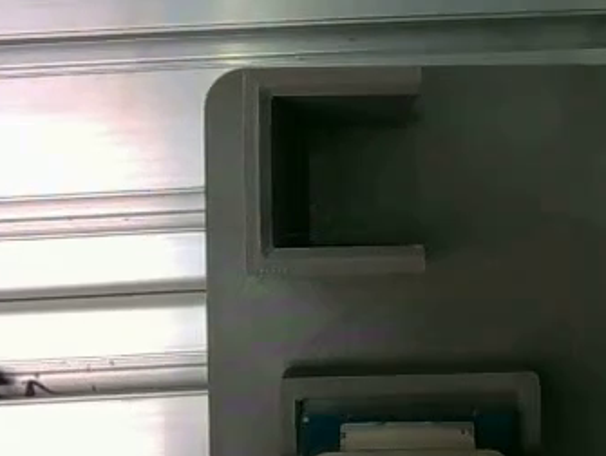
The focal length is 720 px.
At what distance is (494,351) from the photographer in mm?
169

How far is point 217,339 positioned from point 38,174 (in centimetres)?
6.1

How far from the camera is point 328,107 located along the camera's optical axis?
0.15 metres

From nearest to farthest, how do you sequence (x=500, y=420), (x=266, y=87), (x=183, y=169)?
(x=266, y=87) → (x=500, y=420) → (x=183, y=169)

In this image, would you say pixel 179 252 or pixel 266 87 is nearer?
pixel 266 87

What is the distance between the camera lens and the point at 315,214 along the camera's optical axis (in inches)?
6.77

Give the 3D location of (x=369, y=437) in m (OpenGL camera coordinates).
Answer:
(0.015, -0.045, -0.153)

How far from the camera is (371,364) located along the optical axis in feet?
0.56

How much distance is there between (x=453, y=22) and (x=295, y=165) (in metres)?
0.06

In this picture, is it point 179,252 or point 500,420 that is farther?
point 179,252

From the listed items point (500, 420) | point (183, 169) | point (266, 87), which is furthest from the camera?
point (183, 169)

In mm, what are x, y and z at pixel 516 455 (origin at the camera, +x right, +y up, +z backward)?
(47, -50, -153)

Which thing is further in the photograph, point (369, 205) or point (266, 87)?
point (369, 205)

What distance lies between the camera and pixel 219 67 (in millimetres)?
180

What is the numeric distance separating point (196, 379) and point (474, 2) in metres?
0.12

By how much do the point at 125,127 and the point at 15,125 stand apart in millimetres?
27

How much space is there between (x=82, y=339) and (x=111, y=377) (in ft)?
0.04

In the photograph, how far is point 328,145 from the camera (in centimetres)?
17.2

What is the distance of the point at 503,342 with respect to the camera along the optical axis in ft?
0.55

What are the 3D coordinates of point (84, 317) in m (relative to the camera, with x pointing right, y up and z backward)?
(-0.054, -0.022, -0.182)

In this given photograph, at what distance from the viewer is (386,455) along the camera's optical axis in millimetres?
151

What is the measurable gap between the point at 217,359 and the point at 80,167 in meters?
0.06

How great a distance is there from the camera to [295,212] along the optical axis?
0.511ft
